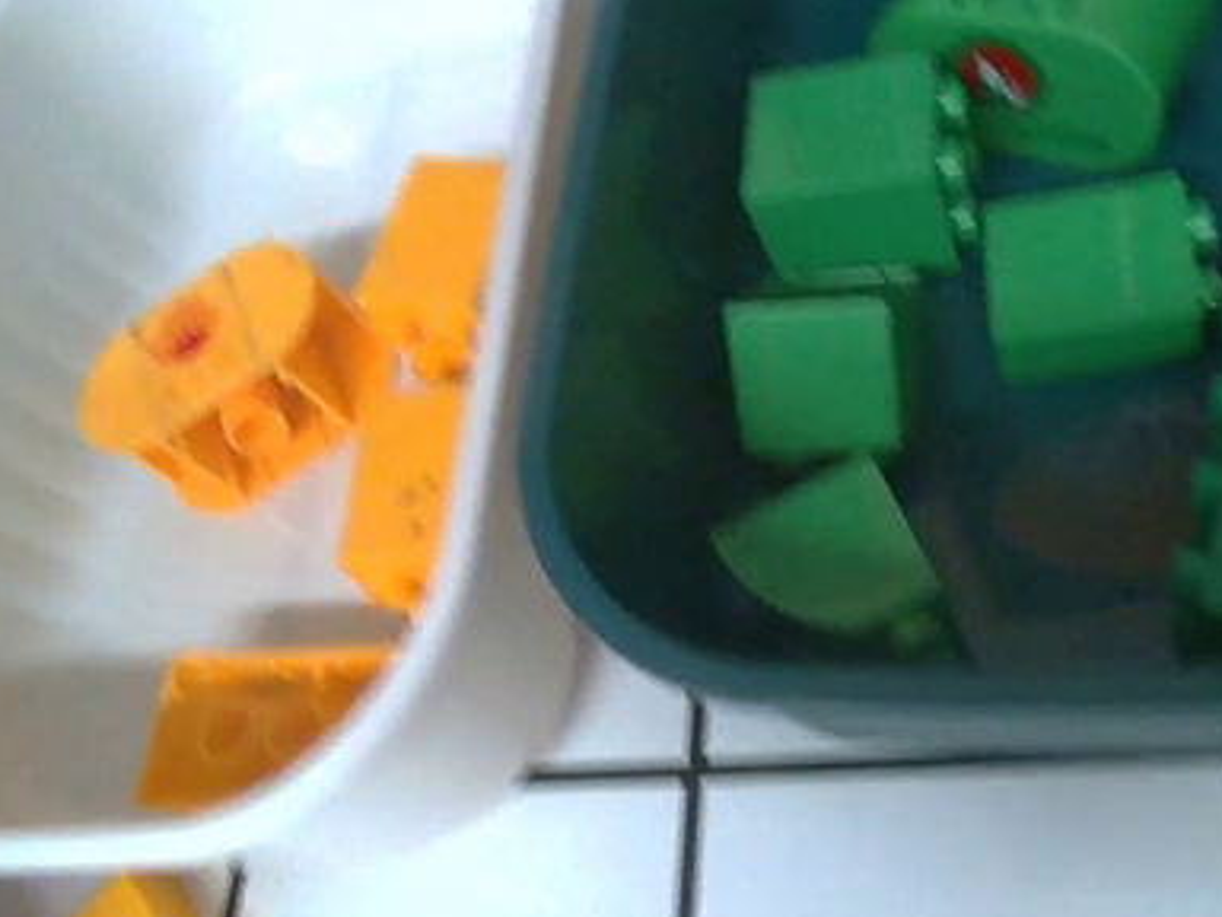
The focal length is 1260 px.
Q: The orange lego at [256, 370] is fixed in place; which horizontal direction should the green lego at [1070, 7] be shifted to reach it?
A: left
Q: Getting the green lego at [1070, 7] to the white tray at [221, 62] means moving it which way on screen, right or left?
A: left
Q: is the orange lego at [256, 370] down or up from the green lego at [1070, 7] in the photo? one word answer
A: down
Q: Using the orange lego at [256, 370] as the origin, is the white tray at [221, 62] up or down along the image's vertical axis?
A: up
